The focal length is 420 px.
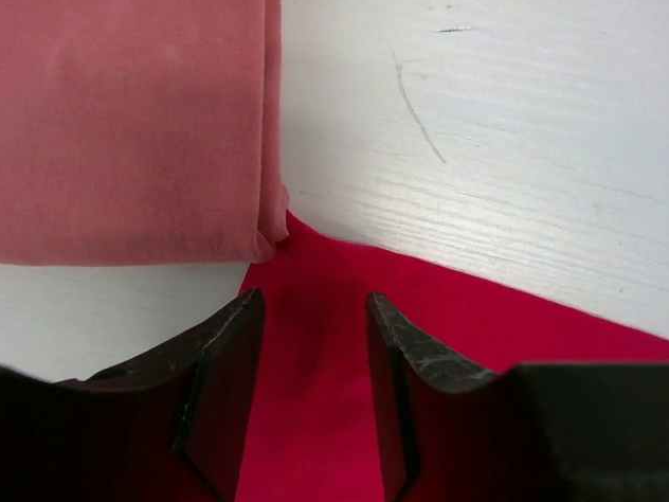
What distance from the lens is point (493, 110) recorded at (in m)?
0.16

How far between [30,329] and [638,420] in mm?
198

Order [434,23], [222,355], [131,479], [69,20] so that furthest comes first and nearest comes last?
[434,23], [69,20], [222,355], [131,479]

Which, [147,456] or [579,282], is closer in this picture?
[147,456]

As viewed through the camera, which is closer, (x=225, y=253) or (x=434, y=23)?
(x=225, y=253)

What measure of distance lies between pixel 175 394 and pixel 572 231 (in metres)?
0.15

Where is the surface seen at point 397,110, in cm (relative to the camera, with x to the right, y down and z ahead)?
(2.4, -5.3, 15.7)

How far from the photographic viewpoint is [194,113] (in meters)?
0.12

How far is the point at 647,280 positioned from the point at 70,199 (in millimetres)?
211

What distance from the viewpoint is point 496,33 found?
155mm

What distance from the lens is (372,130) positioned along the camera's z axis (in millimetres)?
158

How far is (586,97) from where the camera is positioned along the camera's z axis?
15.7 centimetres

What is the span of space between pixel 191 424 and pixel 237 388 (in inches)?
1.42

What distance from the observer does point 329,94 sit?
0.513 ft

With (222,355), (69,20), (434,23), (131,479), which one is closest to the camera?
(131,479)

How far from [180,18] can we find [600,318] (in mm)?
186

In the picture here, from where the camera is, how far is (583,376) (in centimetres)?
3.5

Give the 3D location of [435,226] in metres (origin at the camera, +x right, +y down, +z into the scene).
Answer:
(0.039, -0.010, 0.162)

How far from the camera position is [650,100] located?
0.16 m

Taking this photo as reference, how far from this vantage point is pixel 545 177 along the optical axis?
0.526 ft

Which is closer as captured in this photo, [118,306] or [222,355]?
[222,355]

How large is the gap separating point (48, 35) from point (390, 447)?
15.4 centimetres

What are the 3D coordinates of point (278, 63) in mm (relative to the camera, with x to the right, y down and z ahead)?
(-18, -60, 133)
